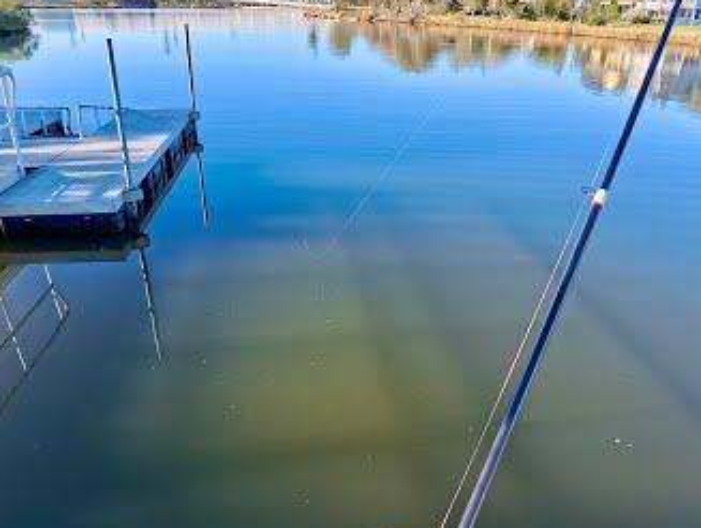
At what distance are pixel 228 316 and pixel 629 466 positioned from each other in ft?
16.6

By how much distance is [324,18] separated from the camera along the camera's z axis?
80.3m

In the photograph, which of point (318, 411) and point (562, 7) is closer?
point (318, 411)

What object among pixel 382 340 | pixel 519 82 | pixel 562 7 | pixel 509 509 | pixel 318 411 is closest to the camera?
pixel 509 509

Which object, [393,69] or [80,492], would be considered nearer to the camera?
[80,492]

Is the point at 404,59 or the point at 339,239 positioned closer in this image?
the point at 339,239

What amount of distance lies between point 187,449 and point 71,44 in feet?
145

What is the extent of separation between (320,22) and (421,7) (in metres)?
12.9

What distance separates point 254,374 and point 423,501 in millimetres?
2548

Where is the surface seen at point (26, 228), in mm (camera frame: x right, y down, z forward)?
(-5152, -517, 10502)

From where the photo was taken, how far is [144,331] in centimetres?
790

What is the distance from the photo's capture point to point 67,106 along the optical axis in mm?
15145

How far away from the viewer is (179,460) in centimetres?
561

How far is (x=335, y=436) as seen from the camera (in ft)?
19.3

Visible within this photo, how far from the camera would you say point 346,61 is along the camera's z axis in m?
34.9

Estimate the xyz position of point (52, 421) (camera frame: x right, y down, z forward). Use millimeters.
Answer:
(-2877, 1542, 6140)

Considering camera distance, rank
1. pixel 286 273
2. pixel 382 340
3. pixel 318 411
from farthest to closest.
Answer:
pixel 286 273 → pixel 382 340 → pixel 318 411

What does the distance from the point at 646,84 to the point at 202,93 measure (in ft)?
75.5

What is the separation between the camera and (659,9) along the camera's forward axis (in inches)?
2431

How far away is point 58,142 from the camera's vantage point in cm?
1390

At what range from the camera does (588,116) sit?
69.6ft

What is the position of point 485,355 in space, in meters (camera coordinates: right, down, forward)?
(1.59, 1.08, 7.28)

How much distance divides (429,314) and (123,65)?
28145 millimetres
